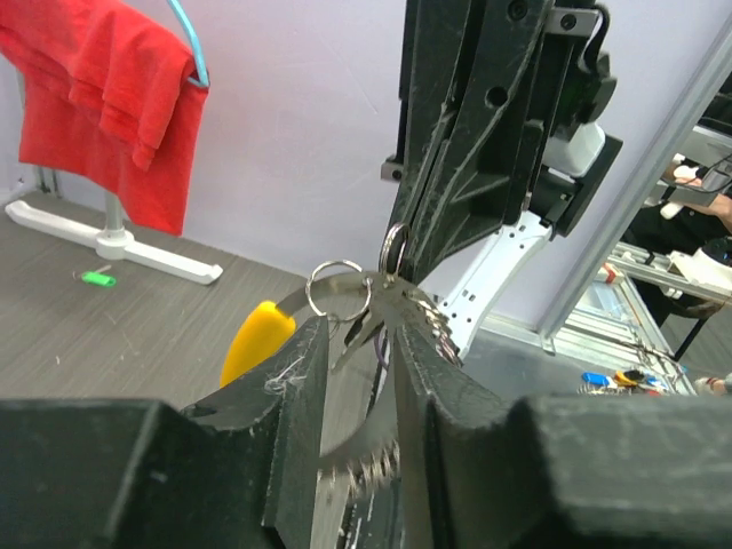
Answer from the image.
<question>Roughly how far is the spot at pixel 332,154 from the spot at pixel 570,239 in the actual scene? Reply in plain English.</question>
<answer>About 43.1 centimeters, straight-line.</answer>
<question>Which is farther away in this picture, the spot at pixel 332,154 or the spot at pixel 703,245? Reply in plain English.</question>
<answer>The spot at pixel 703,245, I'd say.</answer>
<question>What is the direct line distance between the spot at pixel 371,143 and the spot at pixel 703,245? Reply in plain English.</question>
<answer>roughly 103.8 centimeters</answer>
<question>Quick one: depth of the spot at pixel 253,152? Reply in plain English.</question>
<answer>The camera is 77.5 centimeters from the spot at pixel 253,152.</answer>
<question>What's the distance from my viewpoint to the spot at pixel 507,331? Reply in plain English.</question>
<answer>Somewhere near 83.7 centimeters.</answer>
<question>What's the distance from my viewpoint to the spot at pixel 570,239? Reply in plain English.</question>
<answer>76.6 centimeters or so.</answer>
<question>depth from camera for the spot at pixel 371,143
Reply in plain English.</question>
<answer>The camera is 73.7 centimeters from the spot at pixel 371,143.</answer>
